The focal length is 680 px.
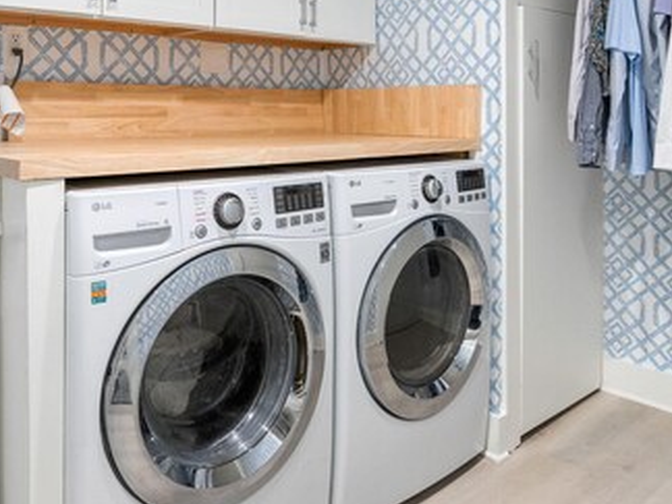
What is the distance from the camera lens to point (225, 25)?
2.20m

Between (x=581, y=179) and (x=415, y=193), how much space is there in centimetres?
106

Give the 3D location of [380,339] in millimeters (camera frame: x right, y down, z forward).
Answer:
(126, 242, 1964)

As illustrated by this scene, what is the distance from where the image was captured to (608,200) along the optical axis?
2.93 m

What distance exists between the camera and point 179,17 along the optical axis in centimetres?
209

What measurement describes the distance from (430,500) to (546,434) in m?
0.67

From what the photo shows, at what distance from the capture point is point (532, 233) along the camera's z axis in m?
2.52

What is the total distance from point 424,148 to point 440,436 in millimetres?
927

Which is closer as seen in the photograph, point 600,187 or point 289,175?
point 289,175

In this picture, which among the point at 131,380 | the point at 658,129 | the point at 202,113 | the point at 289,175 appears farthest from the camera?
the point at 202,113

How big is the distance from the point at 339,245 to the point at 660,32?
1.30 metres

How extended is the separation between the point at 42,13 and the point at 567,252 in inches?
81.5

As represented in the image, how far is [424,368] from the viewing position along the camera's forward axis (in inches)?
87.9

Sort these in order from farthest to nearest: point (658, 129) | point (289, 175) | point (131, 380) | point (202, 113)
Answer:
point (202, 113) → point (658, 129) → point (289, 175) → point (131, 380)

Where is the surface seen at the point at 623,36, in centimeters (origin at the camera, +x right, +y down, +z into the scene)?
(95, -71, 219)

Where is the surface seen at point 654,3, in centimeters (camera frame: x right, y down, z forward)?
(104, -82, 216)

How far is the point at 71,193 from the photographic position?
55.4 inches

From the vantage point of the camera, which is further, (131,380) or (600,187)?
(600,187)

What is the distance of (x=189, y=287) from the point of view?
60.1 inches

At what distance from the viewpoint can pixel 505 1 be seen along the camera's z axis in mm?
2268

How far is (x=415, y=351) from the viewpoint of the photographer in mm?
2209

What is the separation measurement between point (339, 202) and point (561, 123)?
1205mm

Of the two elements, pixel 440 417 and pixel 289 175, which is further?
pixel 440 417
